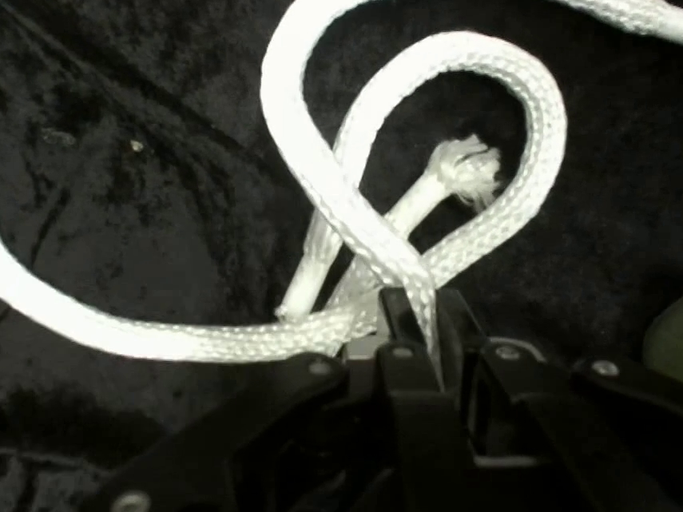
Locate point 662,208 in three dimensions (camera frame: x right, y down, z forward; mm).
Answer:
(128, -19, 240)

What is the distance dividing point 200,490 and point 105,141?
0.16 meters

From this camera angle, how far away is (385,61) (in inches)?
8.72

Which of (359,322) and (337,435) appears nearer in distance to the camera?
(337,435)

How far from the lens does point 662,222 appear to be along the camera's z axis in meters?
0.24

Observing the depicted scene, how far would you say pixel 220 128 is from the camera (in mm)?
217

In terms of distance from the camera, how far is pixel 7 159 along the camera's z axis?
20.9 centimetres

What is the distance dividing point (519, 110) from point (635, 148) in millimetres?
50

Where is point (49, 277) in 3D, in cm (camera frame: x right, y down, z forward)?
(-11.1, 0.8, 21.7)

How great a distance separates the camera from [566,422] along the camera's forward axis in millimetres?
99

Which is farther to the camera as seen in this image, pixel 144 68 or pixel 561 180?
pixel 561 180

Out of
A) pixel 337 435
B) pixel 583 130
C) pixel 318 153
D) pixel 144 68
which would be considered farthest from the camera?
pixel 583 130

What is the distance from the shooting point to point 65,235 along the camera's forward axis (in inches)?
8.48

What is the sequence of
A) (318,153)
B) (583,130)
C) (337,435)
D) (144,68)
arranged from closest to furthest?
(337,435), (318,153), (144,68), (583,130)

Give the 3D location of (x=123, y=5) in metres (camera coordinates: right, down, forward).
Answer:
(-0.079, -0.091, 0.207)

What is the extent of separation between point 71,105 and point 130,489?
166 millimetres

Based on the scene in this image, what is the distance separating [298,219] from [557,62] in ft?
0.38

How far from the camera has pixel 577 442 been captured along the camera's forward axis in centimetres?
9.4

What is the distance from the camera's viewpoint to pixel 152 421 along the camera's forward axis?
0.23 meters

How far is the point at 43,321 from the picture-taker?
21.3 centimetres

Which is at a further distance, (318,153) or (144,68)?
(144,68)

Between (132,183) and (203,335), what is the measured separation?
63 millimetres

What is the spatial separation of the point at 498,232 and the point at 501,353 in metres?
0.09
